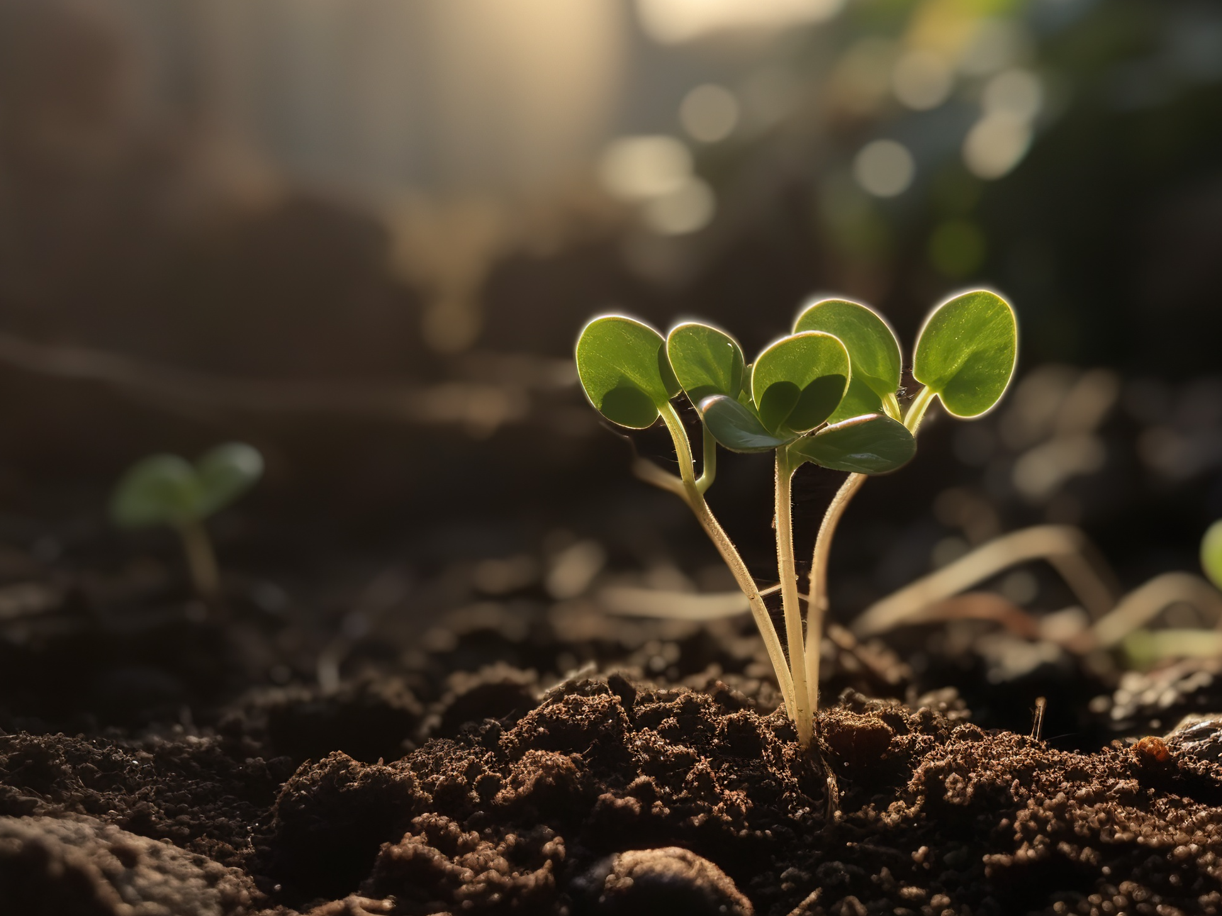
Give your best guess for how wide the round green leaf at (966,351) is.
1.1 centimeters.
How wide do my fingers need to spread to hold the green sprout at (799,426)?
4.5 centimeters.
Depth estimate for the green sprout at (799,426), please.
11.8 centimeters.
